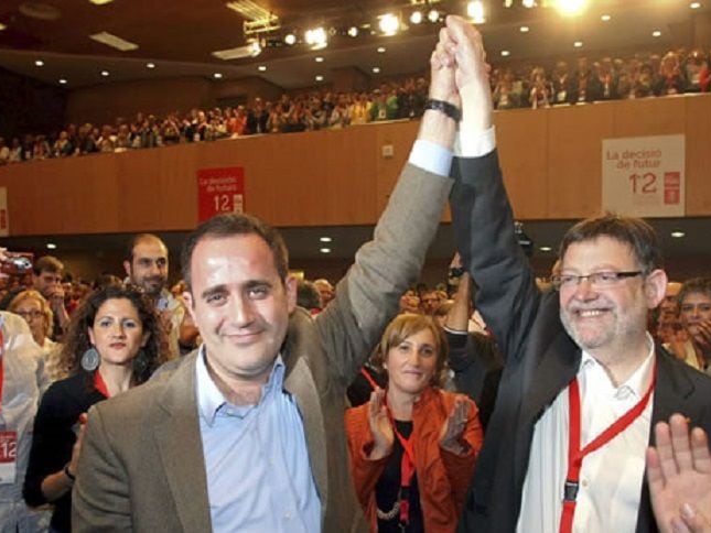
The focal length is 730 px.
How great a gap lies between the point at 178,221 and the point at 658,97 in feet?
22.6

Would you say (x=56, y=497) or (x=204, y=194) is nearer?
(x=56, y=497)

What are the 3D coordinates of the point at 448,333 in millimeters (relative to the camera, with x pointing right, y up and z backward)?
(377, -271, -2957)

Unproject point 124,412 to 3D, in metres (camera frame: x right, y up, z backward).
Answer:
(-0.45, -0.29, -1.42)

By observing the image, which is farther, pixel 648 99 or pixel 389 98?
pixel 389 98

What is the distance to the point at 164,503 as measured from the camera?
135 centimetres

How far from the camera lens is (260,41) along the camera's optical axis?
1090cm

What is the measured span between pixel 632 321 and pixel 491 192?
1.50 feet

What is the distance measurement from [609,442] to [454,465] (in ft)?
2.64

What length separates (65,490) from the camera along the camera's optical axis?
223cm

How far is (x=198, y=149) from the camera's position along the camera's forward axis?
35.9ft

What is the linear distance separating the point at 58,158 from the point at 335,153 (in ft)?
16.9

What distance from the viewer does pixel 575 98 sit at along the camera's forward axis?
9111 mm

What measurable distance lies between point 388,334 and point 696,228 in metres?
7.14

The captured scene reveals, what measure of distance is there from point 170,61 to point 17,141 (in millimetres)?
3162

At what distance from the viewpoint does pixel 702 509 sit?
1258 mm

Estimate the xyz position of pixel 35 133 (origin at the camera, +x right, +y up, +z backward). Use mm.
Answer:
(-6669, 2771, -15030)

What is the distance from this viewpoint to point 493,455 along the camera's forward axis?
181cm

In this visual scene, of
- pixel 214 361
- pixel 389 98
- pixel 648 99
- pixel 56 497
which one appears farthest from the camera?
pixel 389 98

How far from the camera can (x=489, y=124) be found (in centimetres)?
172

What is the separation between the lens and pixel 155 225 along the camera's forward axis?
11.3 m

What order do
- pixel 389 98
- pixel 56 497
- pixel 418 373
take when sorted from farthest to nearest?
pixel 389 98
pixel 418 373
pixel 56 497

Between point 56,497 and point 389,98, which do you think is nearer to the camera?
point 56,497
